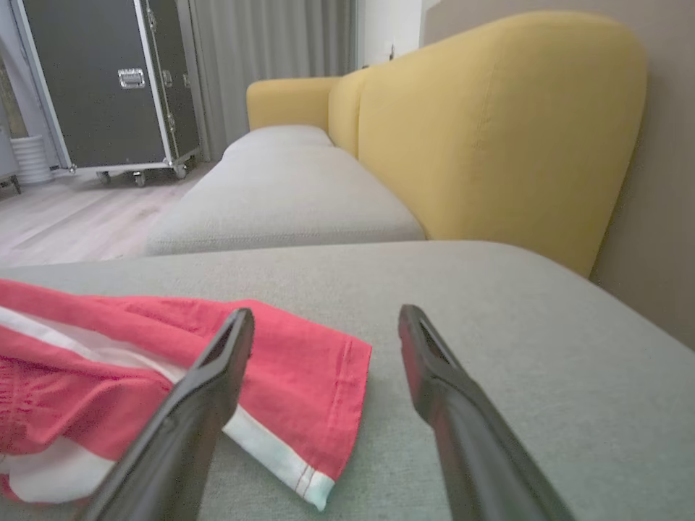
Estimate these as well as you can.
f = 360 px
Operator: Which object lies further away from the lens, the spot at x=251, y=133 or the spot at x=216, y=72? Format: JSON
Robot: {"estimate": "spot at x=216, y=72"}
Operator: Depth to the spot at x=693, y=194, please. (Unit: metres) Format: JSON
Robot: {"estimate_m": 0.576}
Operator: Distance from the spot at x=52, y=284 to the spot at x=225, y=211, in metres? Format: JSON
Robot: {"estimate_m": 0.375}
